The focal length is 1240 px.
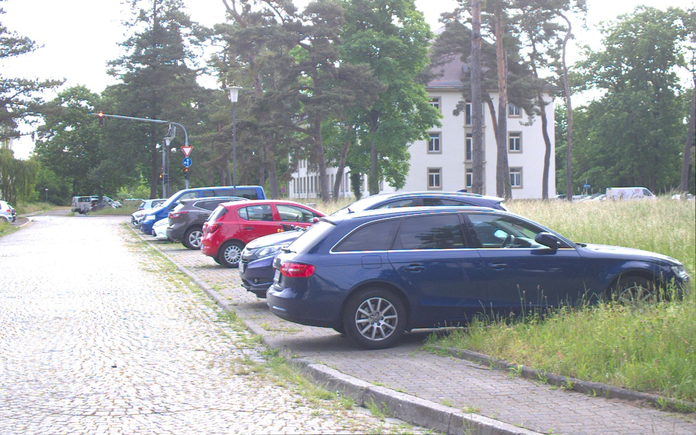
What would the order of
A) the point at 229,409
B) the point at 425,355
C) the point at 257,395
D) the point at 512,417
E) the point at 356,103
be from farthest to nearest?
the point at 356,103, the point at 425,355, the point at 257,395, the point at 229,409, the point at 512,417

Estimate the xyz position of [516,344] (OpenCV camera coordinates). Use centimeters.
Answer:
(155, 118, 1127)

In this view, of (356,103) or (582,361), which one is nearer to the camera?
(582,361)

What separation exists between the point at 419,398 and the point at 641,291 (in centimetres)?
443

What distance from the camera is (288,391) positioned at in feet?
34.6

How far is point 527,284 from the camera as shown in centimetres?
1286

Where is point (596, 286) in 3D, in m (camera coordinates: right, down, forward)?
(2.63, 0.76, 13.03)

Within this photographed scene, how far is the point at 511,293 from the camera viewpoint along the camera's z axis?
42.2ft

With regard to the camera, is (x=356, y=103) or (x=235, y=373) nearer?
(x=235, y=373)

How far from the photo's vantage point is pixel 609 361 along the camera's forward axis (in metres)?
9.93

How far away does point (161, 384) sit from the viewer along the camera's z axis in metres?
10.6

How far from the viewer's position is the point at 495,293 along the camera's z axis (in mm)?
12827

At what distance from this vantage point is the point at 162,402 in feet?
31.7

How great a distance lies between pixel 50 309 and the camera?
17403 mm

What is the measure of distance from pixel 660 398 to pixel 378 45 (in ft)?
236

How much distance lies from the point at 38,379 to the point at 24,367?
915 mm

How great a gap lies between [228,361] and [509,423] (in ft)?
15.6

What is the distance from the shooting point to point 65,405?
9466mm

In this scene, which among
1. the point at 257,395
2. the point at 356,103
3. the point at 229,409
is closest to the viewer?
the point at 229,409

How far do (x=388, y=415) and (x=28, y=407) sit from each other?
271 cm

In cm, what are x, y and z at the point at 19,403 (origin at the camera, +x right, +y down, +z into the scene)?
(-251, 145, 955)

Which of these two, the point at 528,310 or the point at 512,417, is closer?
the point at 512,417

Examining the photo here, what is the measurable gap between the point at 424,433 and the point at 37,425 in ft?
8.93
